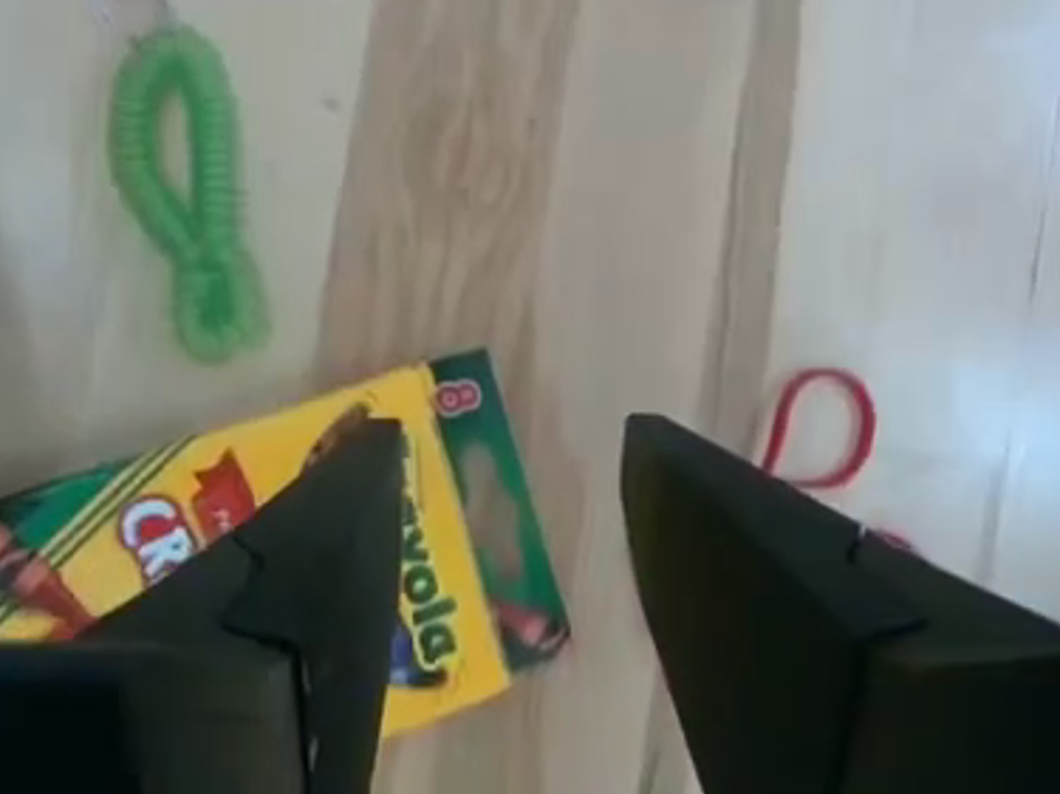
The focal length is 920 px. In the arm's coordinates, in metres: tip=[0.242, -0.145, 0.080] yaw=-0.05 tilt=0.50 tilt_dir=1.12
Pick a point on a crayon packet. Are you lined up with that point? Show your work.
Crayon packet: pixel (281, 453)
Going straight down, the gripper lands at: (400, 429)
Offset right in the picture ≈ -0.026 m
Offset up in the picture ≈ -0.004 m
Picture right, in the arm's axes = (cos(yaw), sin(yaw)) = (cos(-0.05), sin(-0.05)) = (0.999, -0.050)
Picture up, in the arm's axes = (-sin(yaw), cos(yaw)) = (0.050, 0.999)
Move = offset right × picture right + offset up × picture up = -0.026 × (0.999, -0.050) + (-0.004) × (0.050, 0.999) = (-0.026, -0.003) m
New position = tip + move = (0.242, -0.145) + (-0.026, -0.003) = (0.216, -0.148) m
Distance to move = √((-0.026)² + (-0.003)²) = 0.026 m
Lined up (within 0.02 m)? 0.026 ≥ 0.02, so no
